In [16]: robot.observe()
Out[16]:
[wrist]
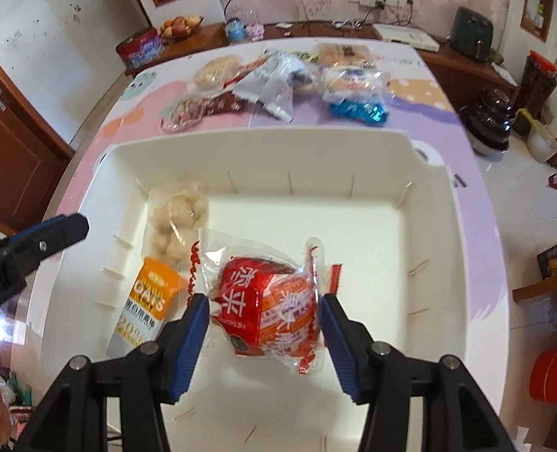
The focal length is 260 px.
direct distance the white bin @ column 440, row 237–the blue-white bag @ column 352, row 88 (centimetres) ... 20.3
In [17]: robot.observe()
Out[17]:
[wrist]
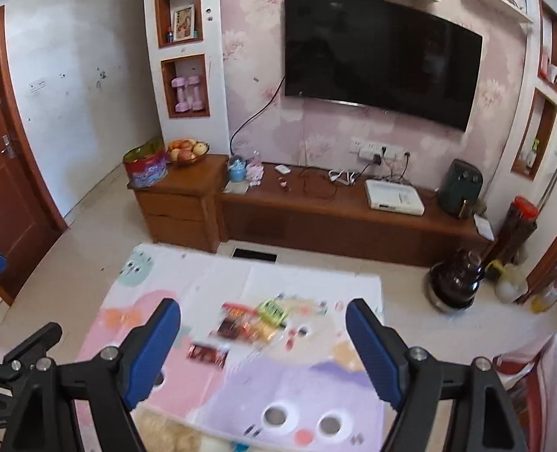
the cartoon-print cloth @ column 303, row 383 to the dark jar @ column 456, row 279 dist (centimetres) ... 115.9
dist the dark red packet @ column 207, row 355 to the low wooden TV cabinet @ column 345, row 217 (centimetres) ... 101.9
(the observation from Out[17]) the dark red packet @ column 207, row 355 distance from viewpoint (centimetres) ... 44.2
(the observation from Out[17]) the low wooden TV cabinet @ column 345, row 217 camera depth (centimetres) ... 128.6
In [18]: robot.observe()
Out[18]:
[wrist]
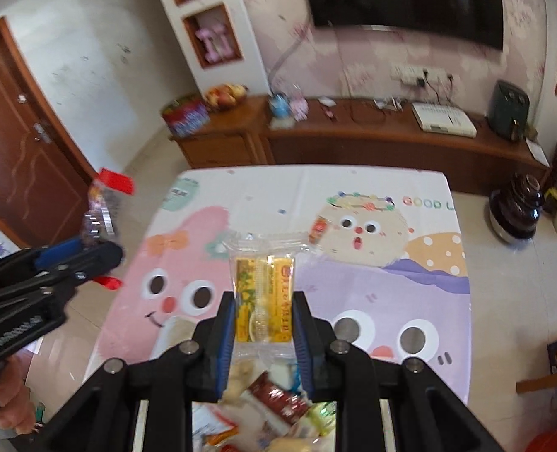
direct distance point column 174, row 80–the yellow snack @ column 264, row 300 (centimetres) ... 310.5
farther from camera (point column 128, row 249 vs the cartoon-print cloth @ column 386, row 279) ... point column 128, row 249
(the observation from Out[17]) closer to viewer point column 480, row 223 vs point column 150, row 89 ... point column 480, row 223
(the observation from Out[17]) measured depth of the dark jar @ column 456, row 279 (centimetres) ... 110.5
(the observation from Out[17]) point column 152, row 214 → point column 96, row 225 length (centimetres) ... 79.9
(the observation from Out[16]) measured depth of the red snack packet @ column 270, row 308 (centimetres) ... 9.7
